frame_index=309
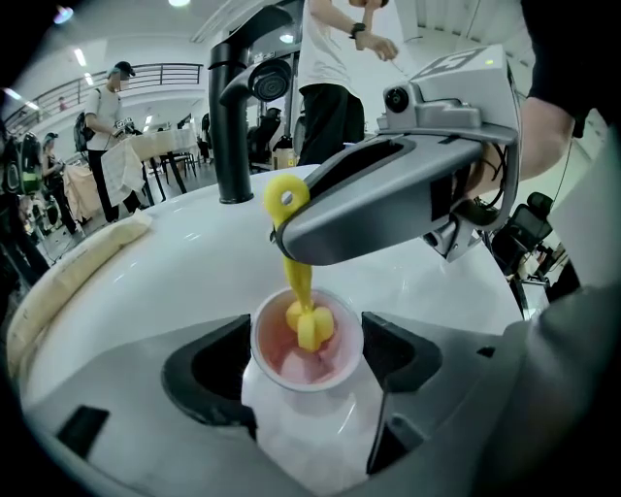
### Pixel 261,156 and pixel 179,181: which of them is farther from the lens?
Pixel 261,156

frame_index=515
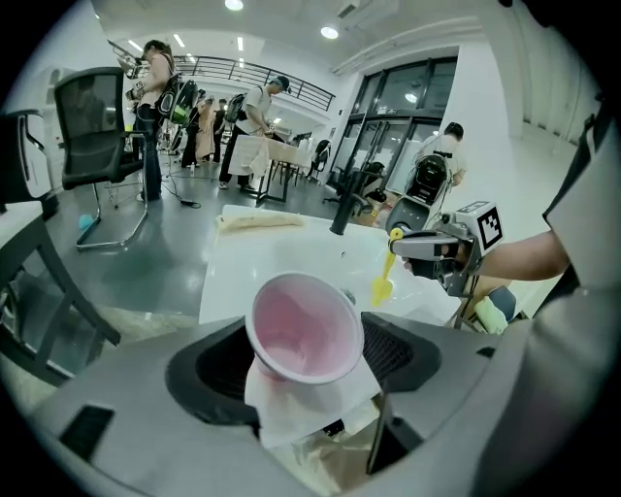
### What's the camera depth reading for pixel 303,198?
260.8 centimeters

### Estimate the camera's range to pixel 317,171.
493.9 centimeters

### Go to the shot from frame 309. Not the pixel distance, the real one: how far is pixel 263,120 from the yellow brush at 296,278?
251.0 centimeters

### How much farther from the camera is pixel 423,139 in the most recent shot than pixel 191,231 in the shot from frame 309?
206.1 centimeters

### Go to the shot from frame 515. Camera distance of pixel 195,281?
66.5 centimeters

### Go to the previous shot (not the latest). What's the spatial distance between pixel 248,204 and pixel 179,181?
172.2 centimeters

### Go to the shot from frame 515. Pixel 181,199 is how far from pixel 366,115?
501.8 centimeters

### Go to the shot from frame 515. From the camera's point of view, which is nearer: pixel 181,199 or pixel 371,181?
Pixel 181,199

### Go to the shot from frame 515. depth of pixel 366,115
336.7 centimeters

